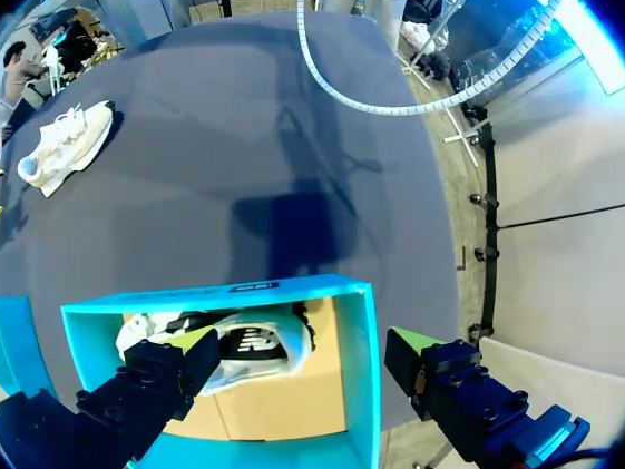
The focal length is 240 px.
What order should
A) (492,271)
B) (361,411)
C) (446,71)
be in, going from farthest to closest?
(446,71), (492,271), (361,411)

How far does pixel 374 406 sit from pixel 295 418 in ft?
0.622

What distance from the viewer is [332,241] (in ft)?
1.142

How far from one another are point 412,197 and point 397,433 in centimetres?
142.3

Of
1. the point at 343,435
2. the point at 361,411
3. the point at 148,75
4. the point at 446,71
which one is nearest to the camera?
the point at 361,411

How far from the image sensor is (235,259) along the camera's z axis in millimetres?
326

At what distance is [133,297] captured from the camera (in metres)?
0.227

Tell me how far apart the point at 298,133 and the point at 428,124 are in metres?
1.375

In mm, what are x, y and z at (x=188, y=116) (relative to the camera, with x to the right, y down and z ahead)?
(-217, -213, 339)

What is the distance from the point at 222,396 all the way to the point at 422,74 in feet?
6.926

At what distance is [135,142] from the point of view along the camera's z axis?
32.1 centimetres

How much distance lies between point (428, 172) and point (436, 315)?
0.259m

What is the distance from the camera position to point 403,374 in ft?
0.279

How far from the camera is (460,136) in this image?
52.28 inches

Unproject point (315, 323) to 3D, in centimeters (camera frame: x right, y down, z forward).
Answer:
(0.6, 12.9, 32.6)

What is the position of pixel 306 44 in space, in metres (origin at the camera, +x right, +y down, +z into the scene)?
(-0.007, -0.408, 0.382)

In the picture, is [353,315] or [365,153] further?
[365,153]

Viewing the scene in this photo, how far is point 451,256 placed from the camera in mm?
375

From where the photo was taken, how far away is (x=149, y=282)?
0.993 ft

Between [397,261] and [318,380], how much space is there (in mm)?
226

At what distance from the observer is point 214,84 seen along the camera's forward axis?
0.352 metres

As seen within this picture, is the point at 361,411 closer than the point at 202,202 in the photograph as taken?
Yes

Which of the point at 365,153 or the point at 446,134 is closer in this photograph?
the point at 365,153
